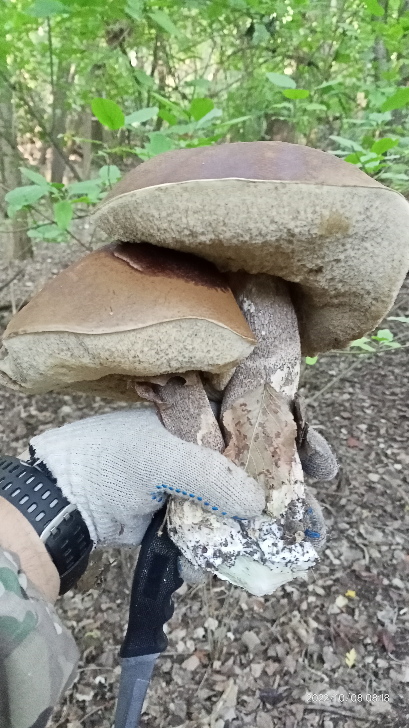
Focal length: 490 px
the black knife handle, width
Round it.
1 in

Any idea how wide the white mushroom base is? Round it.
4 in

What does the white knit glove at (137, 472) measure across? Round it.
3 in

